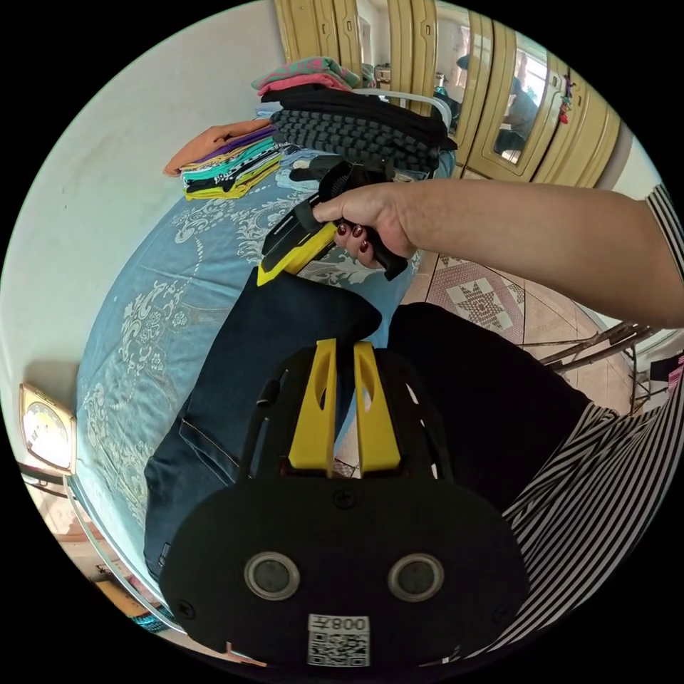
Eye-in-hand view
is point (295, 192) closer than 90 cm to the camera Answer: yes
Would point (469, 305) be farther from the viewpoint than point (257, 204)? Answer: yes
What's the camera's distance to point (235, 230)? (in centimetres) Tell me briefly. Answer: 54.9 cm.
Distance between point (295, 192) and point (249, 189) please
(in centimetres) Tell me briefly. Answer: About 25.5 cm apart.
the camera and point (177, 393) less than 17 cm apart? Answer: no
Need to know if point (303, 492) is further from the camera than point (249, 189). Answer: no
